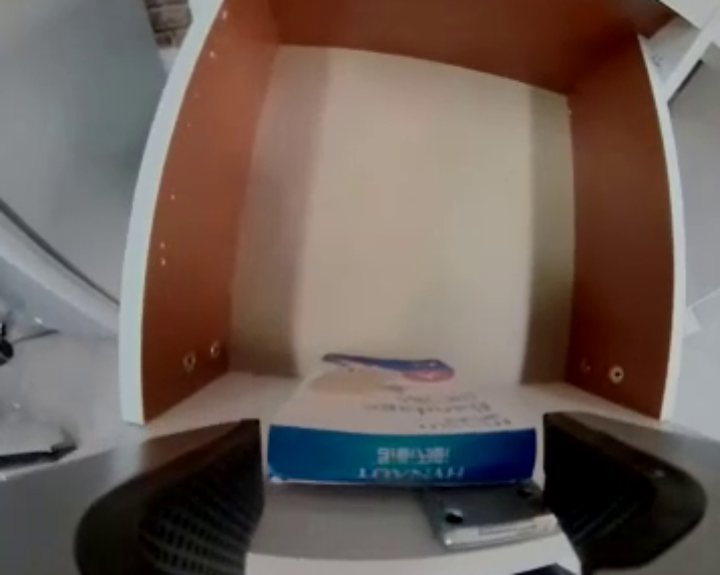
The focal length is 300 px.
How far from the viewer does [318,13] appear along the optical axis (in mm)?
195

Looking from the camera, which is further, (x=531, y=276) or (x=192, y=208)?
(x=531, y=276)

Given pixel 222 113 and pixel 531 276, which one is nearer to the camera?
pixel 222 113

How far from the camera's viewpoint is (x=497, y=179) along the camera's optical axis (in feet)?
0.726

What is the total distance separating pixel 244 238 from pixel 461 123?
0.199 metres

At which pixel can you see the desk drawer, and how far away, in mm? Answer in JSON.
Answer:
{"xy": [407, 220], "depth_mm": 223}

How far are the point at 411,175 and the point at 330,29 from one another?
14.9 cm

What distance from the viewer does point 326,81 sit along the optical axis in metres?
0.229

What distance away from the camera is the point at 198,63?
13.2 cm

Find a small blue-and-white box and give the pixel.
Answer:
[403, 433]

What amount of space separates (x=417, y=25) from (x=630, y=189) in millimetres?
207

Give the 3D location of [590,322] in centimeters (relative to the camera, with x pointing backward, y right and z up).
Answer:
(-18.8, 17.2, -2.8)

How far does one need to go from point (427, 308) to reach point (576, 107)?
0.748 ft

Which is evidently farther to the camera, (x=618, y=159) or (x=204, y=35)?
(x=618, y=159)

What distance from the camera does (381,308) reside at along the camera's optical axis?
0.726 feet

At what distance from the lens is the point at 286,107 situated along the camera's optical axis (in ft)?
0.754

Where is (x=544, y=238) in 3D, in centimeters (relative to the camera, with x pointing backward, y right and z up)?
(-21.6, 14.9, 4.0)

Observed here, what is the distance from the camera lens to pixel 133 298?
123 millimetres

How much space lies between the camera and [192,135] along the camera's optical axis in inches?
5.70
